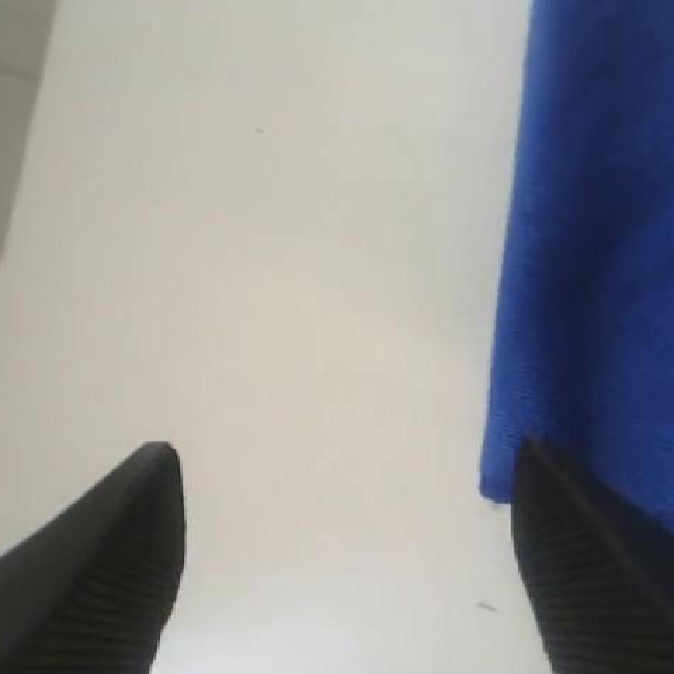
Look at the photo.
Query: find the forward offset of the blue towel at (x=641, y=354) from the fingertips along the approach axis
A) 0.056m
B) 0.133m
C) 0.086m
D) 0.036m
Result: A) 0.056m
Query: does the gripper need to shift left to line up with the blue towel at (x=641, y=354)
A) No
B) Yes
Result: A) No
